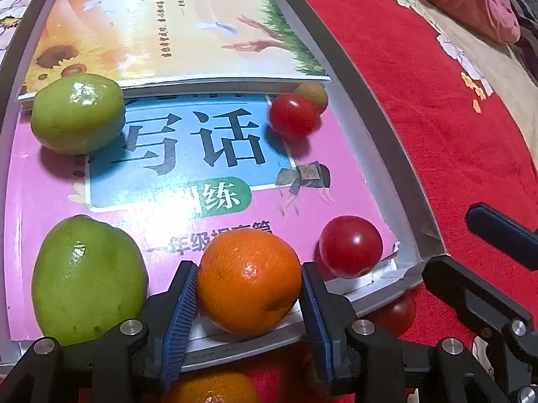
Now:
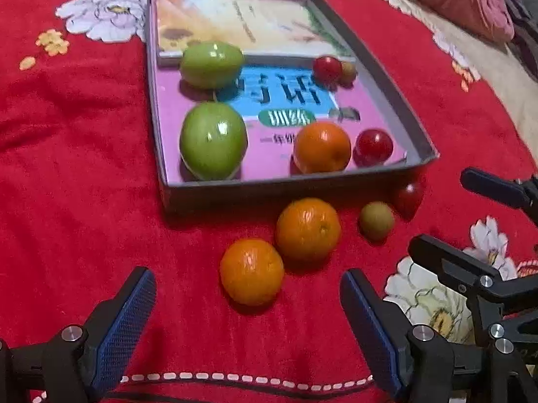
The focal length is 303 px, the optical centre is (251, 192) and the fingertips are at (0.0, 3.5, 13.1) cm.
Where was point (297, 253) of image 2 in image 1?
out of view
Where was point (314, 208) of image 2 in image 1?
[223, 394]
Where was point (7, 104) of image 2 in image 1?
out of view
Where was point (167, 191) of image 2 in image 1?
out of view
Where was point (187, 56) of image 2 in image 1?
[36, 107]
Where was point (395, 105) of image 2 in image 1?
[388, 157]
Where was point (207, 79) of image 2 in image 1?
[69, 141]
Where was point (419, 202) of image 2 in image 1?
[410, 322]
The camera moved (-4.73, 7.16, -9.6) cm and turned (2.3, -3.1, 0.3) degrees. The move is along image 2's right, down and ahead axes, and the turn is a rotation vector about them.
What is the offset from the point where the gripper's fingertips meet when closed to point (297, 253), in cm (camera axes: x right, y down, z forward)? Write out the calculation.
Same point in image 1: out of view, so can't triangulate
Depth by eye ≈ 18.2 cm
Right of the camera = (x - centre x) * depth / focal length = (297 - 251) * 18.2 / 303 = 2.8 cm
Down from the camera = (y - centre y) * depth / focal length = (253 - 192) * 18.2 / 303 = 3.7 cm
Offset = (right, down, depth) - fingertips = (2.8, 3.7, 18.2) - (0.0, 3.5, 13.1) = (2.8, 0.2, 5.1) cm
Would closing now pinch that exact spot? no
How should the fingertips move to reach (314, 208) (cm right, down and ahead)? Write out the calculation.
Same point in image 1: (223, 394)
Lens distortion: too large to triangulate
Depth by eye ≈ 18.4 cm
Right of the camera = (x - centre x) * depth / focal length = (314 - 251) * 18.4 / 303 = 3.8 cm
Down from the camera = (y - centre y) * depth / focal length = (208 - 192) * 18.4 / 303 = 1.0 cm
Offset = (right, down, depth) - fingertips = (3.8, 1.0, 18.4) - (0.0, 3.5, 13.1) = (3.8, -2.5, 5.3) cm
Would closing now pinch that exact spot? no
